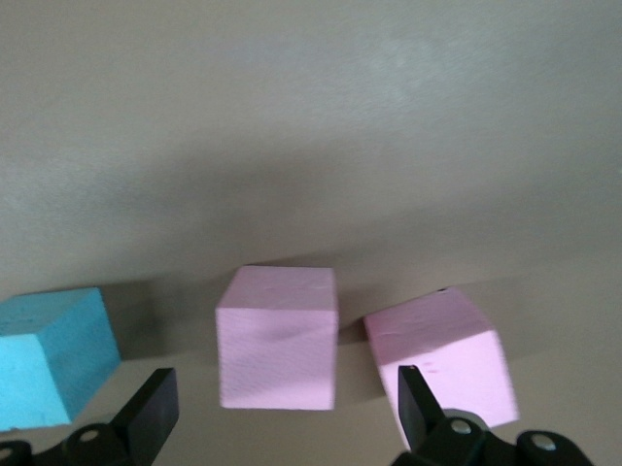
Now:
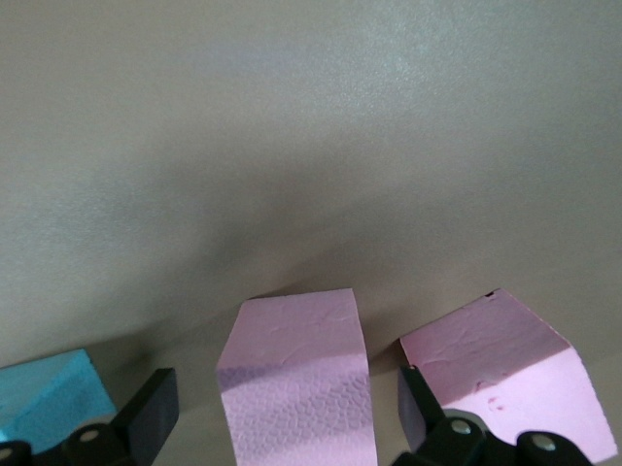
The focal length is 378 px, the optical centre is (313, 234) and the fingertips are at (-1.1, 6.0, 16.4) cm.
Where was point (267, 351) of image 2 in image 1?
[259, 301]
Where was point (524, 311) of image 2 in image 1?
[465, 303]
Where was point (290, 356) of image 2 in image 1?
[277, 306]
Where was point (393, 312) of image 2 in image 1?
[363, 293]
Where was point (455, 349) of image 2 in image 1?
[407, 326]
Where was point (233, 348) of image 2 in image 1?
[230, 296]
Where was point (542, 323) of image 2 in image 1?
[477, 313]
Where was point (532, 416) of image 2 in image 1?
[456, 380]
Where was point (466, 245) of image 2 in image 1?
[430, 246]
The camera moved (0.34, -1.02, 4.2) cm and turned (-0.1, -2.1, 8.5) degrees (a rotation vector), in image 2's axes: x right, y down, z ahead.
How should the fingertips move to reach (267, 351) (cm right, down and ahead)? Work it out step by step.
Match in image 1: (259, 301)
Lens distortion: small
Without the rotation = (259, 301) rotated by (0.1, 2.1, -8.5) degrees = (283, 306)
Disparity in y = 306 - 351 = -45 px
Pixels from centre = 306 - 234 = 72 px
Depth = (focal length * move down - pixels from centre * move ahead) / disparity = (378 * (-1.02) - 72 * 4.2) / (-45) = (-385.56 - 302.4) / (-45) = -687.96 / (-45) = 15.3 cm
Right of the camera = (x - centre x) * depth / focal length = (267 - 313) * 15.3 / 378 = -1.9 cm
Down from the camera = (y - centre y) * depth / focal length = (351 - 234) * 15.3 / 378 = 4.7 cm
From the fingertips = (right, down, depth) - fingertips = (-1.9, 4.7, 15.3) - (-1.1, 6.0, 16.4) = (-0.8, -1.3, -1.1) cm
Between the fingers? maybe
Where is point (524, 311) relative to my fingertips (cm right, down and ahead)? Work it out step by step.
Match in image 1: (465, 303)
Lens distortion: small
Without the rotation = (465, 303) rotated by (0.1, 2.1, -8.5) degrees = (490, 279)
Disparity in x = 490 - 524 = -34 px
Pixels from centre = 490 - 313 = 177 px
Depth = (focal length * move right - pixels from centre * move ahead) / disparity = (378 * 0.34 - 177 * 4.2) / (-34) = (128.52 - 743.4) / (-34) = -614.88 / (-34) = 18.1 cm
Right of the camera = (x - centre x) * depth / focal length = (524 - 313) * 18.1 / 378 = 10.1 cm
Down from the camera = (y - centre y) * depth / focal length = (311 - 234) * 18.1 / 378 = 3.7 cm
From the fingertips = (right, down, depth) - fingertips = (10.1, 3.7, 18.1) - (-1.1, 6.0, 16.4) = (11.2, -2.3, 1.7) cm
Between the fingers? no
